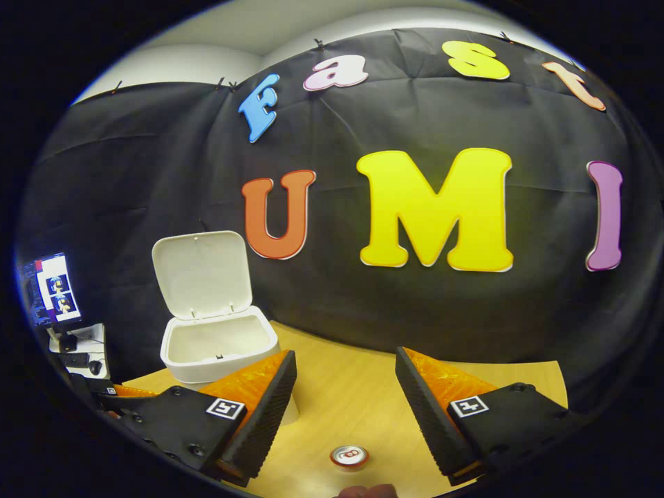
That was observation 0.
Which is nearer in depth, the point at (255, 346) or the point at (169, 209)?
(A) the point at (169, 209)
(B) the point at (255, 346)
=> B
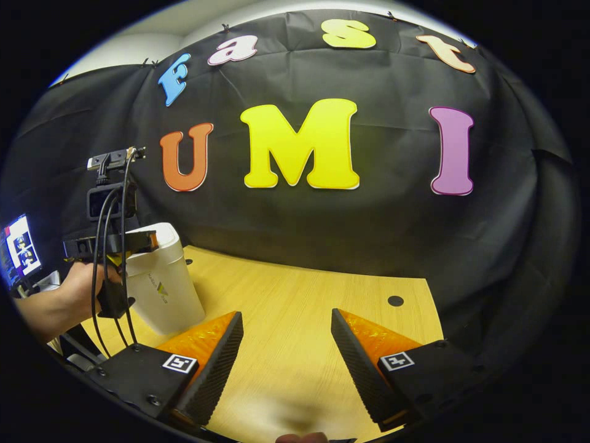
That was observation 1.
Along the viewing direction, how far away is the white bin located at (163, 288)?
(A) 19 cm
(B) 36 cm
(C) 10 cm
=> B
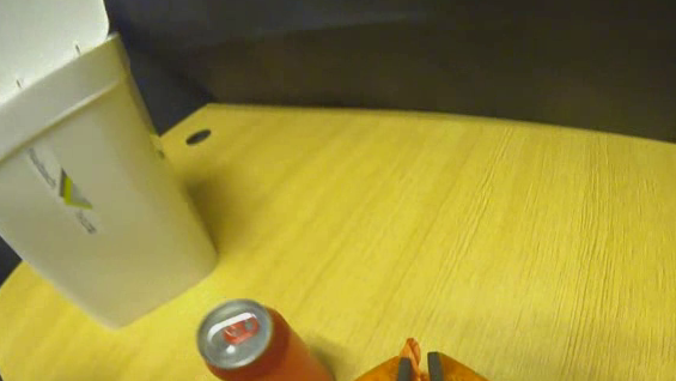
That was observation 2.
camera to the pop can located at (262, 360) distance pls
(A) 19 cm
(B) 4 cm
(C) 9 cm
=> A
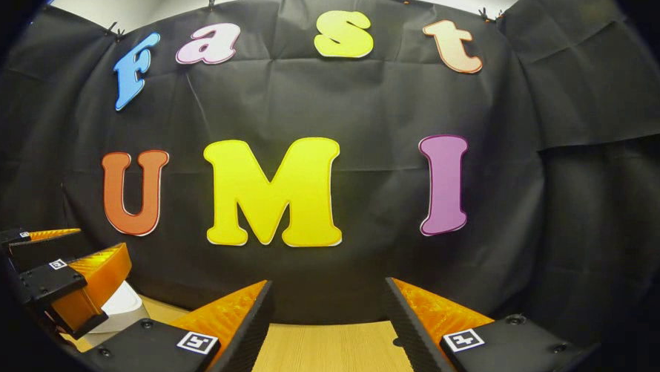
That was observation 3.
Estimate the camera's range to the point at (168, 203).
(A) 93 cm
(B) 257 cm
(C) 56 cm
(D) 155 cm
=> C
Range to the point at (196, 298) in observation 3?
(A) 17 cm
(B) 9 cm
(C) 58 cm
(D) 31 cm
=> C
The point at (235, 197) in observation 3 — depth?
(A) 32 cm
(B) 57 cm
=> B
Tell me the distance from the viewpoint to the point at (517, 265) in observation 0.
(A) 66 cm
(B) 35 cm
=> B
